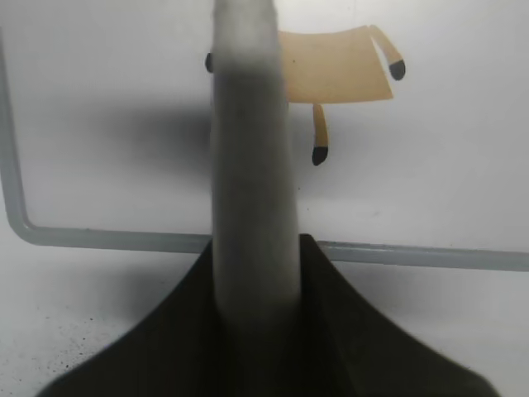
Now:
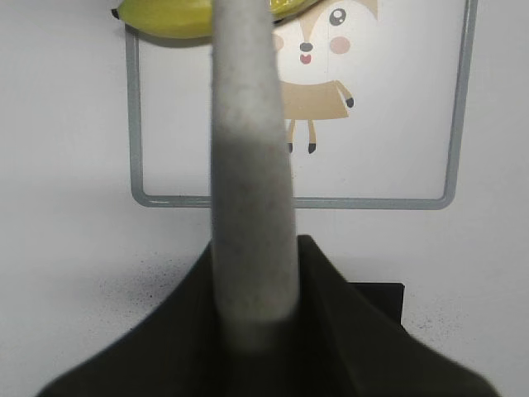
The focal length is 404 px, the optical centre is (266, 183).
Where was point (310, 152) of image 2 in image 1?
[316, 163]
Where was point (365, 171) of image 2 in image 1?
[420, 200]
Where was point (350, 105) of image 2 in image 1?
[399, 75]
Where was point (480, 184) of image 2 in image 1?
out of view
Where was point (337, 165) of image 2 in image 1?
[367, 188]
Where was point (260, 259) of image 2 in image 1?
moved
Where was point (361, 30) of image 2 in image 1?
out of view
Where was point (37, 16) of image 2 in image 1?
out of view
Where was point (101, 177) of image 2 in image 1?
out of view
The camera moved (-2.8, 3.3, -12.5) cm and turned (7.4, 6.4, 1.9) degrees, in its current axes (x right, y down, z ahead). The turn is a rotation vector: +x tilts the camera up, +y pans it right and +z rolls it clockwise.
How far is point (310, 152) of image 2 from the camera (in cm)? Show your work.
Match in image 1: (316, 163)
Lens distortion: small
Without the rotation = (316, 163) rotated by (-7.4, -6.4, -1.9) degrees = (271, 214)
Disparity in y = 214 - 152 = 62 px
Pixels from centre = 214 - 183 = 31 px
Depth = (focal length * move down - pixels from centre * move ahead) / disparity = (404 * 3.3 - 31 * (-12.5)) / 62 = (1333.2 - (-387.5)) / 62 = 1720.7 / 62 = 27.8 cm
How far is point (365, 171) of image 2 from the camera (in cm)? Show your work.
Match in image 1: (420, 200)
Lens distortion: small
Without the rotation = (420, 200) rotated by (-7.4, -6.4, -1.9) degrees = (373, 247)
Disparity in y = 247 - 171 = 76 px
Pixels from centre = 247 - 183 = 64 px
Depth = (focal length * move down - pixels from centre * move ahead) / disparity = (404 * 3.3 - 64 * (-12.5)) / 76 = (1333.2 - (-800)) / 76 = 2133.2 / 76 = 28.1 cm
